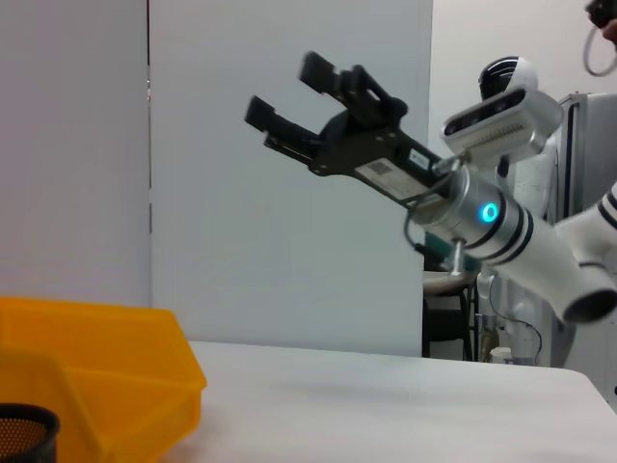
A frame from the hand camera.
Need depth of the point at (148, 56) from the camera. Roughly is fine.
0.82 metres.
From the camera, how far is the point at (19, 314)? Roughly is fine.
0.54 metres.
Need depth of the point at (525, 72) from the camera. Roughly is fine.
1.83 metres.
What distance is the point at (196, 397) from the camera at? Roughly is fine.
0.48 metres.
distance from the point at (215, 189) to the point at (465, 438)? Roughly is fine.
0.47 metres.
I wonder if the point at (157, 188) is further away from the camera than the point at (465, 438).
Yes.
